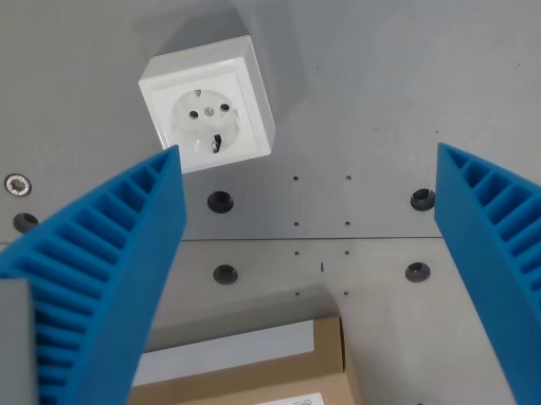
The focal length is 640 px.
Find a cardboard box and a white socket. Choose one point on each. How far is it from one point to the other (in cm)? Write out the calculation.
Cardboard box: pixel (317, 378), depth ~ 43.0 cm
White socket: pixel (203, 92), depth ~ 36.4 cm
Gap in the image plane ~ 19.6 cm
Depth gap = 43.0 - 36.4 = 6.6 cm
Straight-line distance = sqrt(gap in the image plane**2 + depth gap**2) = sqrt(19.6**2 + 6.6**2) = 20.7 cm
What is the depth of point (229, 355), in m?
0.47
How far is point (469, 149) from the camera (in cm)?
42.7
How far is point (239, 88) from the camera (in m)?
0.35
